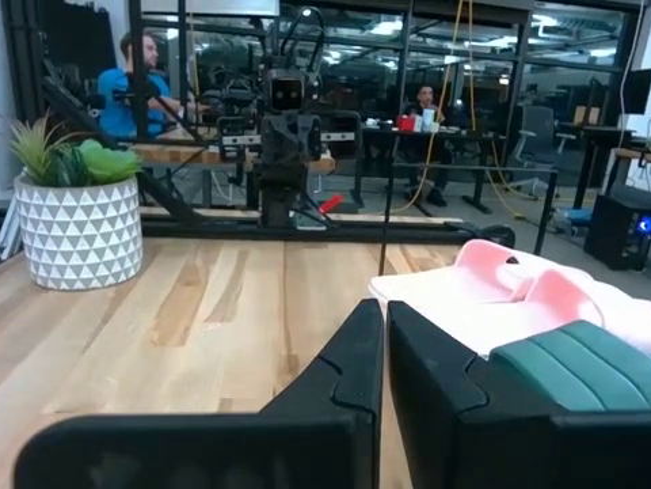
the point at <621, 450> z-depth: 35 mm
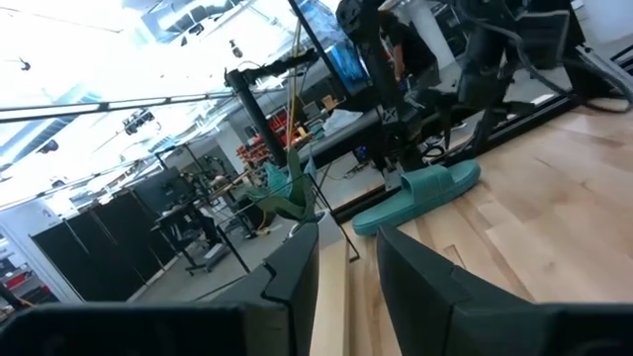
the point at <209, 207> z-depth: 4051 mm
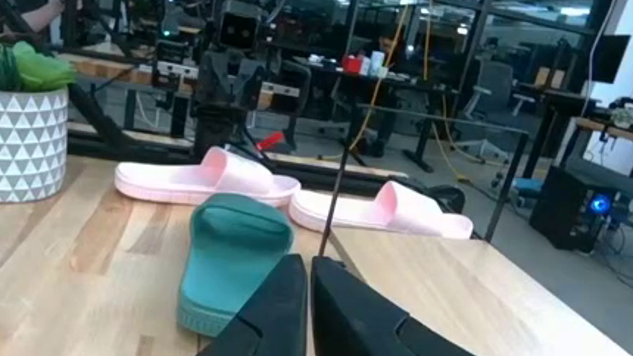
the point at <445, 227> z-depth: 634 mm
